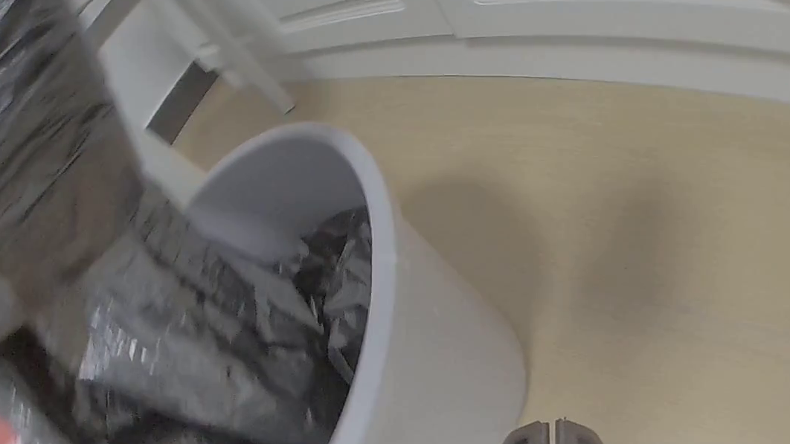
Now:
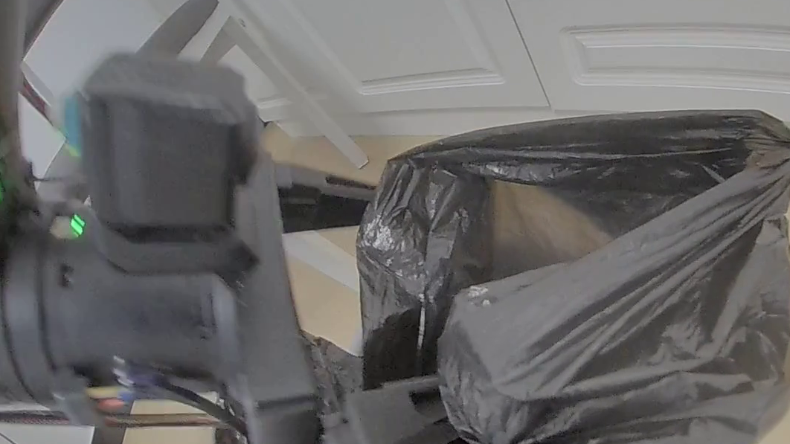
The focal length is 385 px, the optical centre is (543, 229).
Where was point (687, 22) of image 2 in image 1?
out of view
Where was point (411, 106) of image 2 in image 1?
[327, 44]
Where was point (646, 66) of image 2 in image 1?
out of view
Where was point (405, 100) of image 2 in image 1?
[320, 37]
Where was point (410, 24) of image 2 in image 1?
out of view
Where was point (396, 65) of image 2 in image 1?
out of view
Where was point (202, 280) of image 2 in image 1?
moved
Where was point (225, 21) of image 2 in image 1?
out of view
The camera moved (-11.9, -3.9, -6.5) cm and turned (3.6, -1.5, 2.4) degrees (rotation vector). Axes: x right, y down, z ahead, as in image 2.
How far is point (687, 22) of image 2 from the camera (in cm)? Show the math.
In image 1: out of view, so can't triangulate
Estimated depth ≈ 34.8 cm
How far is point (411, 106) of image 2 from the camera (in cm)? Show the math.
In image 1: (327, 44)
Lens distortion: too large to triangulate
Estimated depth ≈ 62.6 cm
